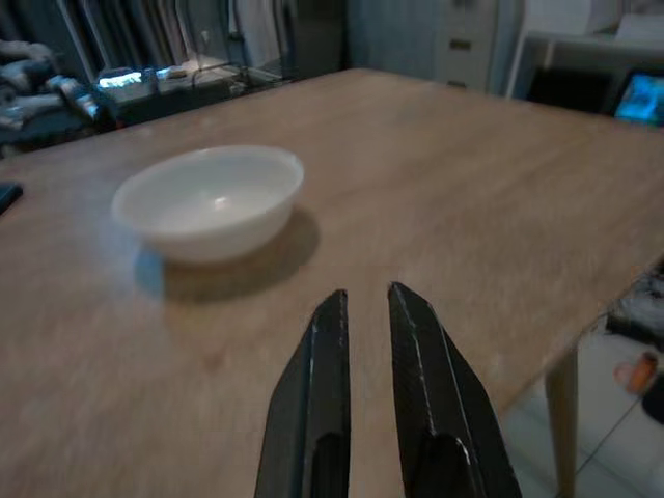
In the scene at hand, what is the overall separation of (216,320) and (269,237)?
89 mm

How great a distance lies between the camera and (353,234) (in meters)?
0.37

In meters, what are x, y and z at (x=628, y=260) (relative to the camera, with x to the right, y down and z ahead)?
(0.210, 0.009, 0.302)

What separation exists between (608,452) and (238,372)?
90.6cm

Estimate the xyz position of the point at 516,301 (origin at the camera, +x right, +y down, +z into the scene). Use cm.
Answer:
(12.0, 3.6, 28.1)

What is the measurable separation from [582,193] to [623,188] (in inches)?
1.48

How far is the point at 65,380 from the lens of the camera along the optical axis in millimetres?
260

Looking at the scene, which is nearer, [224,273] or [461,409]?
[461,409]

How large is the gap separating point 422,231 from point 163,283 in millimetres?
219

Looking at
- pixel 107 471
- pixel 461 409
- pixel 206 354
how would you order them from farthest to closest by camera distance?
pixel 206 354
pixel 107 471
pixel 461 409

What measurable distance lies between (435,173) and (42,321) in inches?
15.23

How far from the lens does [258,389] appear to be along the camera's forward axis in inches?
9.51

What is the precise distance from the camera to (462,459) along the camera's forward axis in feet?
0.21

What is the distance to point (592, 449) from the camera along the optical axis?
2.774ft

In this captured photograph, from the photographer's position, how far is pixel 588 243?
0.33 meters

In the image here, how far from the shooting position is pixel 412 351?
82 mm

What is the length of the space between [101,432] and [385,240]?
0.787 ft

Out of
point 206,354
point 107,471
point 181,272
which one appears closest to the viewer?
point 107,471

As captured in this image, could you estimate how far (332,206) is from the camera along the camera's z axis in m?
0.42

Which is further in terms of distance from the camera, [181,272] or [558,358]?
[181,272]

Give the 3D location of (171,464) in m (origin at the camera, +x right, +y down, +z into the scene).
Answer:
(-0.081, 0.107, 0.208)

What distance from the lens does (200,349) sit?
0.27 meters

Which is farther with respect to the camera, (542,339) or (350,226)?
(350,226)
